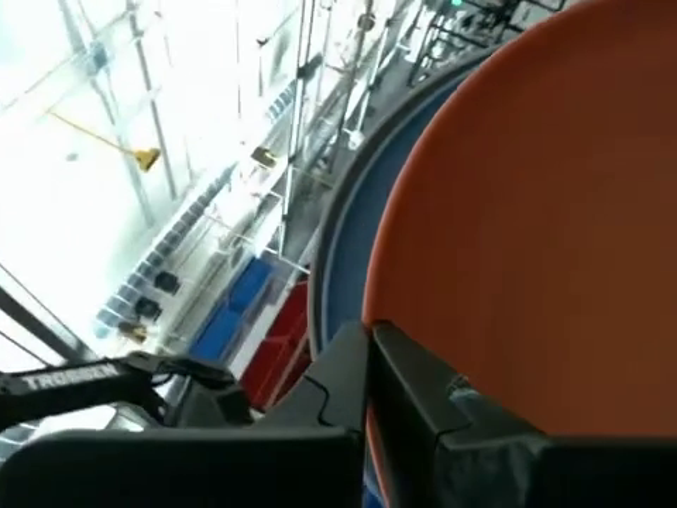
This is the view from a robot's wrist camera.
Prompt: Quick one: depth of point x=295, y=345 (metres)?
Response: 3.227 metres

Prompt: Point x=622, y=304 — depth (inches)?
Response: 5.4 inches

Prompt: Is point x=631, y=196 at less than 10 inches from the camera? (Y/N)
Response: Y

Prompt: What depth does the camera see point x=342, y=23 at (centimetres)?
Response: 447.0 centimetres

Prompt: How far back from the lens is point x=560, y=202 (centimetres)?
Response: 13.4 centimetres

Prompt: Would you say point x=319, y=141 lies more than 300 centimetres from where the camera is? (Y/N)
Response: Y

